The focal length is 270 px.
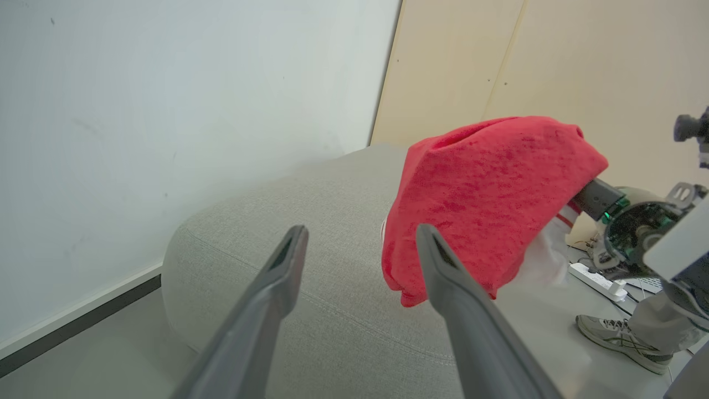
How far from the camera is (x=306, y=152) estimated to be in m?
1.092

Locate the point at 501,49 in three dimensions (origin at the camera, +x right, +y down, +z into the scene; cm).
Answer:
(64.3, -72.1, 116.5)

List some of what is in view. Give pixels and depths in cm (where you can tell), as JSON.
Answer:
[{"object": "white power strip", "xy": [595, 279]}, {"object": "beige panel", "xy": [554, 61], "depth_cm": 109.9}]

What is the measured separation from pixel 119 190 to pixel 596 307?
1.509 meters

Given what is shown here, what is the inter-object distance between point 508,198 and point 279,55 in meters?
0.829

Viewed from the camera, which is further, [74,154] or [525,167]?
[74,154]

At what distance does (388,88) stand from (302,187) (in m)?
1.048

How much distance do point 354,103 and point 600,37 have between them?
3.385 feet

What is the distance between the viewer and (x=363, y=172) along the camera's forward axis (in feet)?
2.527

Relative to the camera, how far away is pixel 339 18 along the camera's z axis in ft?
3.209

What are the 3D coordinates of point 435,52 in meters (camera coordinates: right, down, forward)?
(0.385, -0.767, 1.280)

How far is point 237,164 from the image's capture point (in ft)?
2.643

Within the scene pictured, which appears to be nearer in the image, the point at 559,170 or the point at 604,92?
the point at 559,170

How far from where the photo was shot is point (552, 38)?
1074 mm

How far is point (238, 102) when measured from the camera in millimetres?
726

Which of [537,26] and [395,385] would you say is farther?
[537,26]

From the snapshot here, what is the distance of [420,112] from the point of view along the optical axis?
4.627 feet

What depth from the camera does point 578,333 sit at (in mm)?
883
